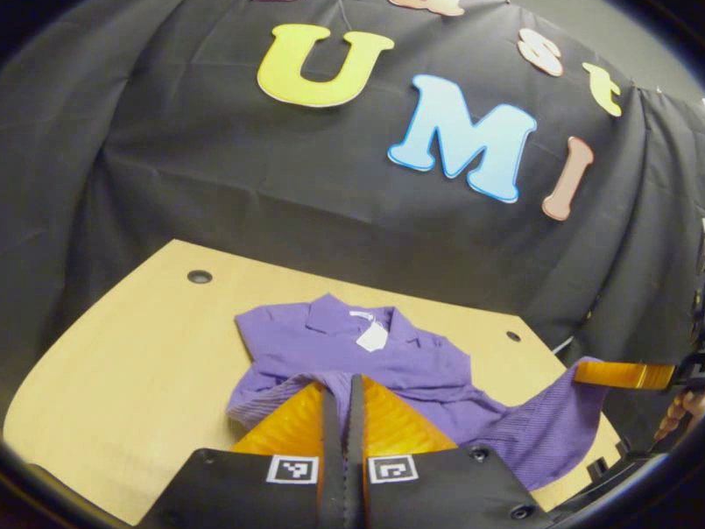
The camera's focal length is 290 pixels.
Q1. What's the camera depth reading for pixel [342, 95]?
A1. 56.8 centimeters.

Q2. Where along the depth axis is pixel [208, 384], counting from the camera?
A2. 33.6 centimeters.

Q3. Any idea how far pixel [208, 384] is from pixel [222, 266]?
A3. 40.1 centimeters.

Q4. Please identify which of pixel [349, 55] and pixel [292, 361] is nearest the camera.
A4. Pixel [292, 361].

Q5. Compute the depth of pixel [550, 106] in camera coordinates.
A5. 50.5 centimeters.

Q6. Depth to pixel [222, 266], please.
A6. 66.4 centimeters.

